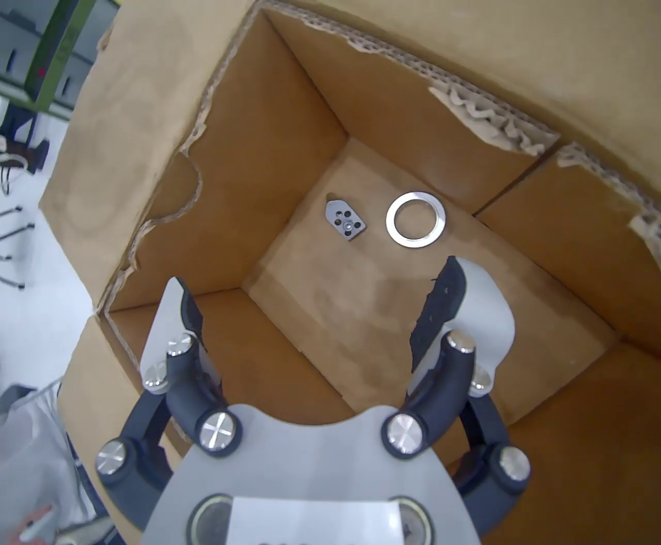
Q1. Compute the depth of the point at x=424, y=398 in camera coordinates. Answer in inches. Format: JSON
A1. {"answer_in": 2.4}

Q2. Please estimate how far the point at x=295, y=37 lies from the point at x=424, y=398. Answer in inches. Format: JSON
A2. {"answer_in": 6.6}

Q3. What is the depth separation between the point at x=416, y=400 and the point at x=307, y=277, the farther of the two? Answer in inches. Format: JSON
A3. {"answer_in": 8.3}

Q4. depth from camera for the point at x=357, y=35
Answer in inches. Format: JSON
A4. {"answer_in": 3.7}

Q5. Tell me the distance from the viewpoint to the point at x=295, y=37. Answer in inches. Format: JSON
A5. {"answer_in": 4.8}

